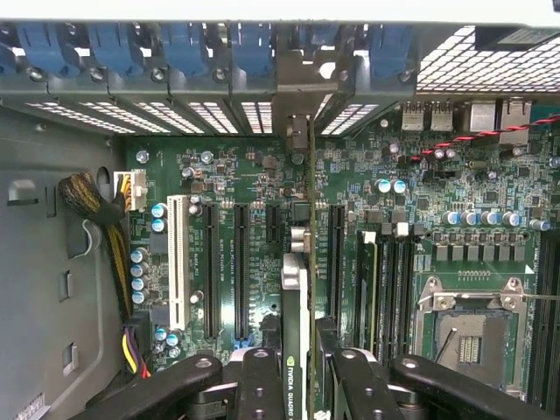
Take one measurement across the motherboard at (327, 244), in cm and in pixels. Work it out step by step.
Real size ≈ 27.7 cm
Endpoints: (130, 230), (539, 261)
Apparent size = √((539 - 130)² + (261 - 230)²) = 410 px
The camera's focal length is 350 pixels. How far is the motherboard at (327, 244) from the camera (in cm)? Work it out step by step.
Depth = focal length · real size / apparent size = 350 · 27.7 / 410 = 23.6 cm
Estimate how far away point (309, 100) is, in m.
0.126
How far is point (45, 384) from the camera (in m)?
0.157
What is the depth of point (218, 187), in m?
0.226
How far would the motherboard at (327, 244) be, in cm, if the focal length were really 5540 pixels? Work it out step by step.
Depth = focal length · real size / apparent size = 5540 · 27.7 / 410 = 374.3 cm
